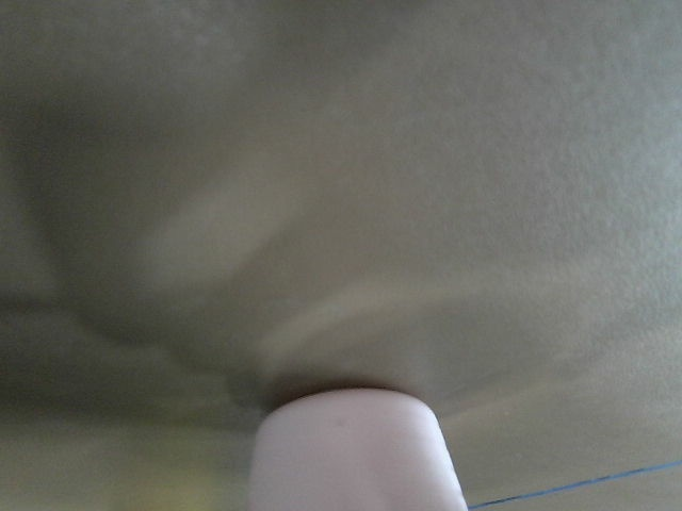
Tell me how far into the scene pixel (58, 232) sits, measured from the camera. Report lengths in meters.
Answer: roughly 0.082 meters
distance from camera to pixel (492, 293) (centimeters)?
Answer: roughly 10.8 centimeters
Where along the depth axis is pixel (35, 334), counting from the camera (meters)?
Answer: roughly 0.108 meters
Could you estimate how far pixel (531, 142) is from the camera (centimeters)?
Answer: roughly 7.3 centimeters
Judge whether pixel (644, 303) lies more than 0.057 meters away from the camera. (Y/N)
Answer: Y
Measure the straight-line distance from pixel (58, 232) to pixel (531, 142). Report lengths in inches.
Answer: roughly 3.0 inches
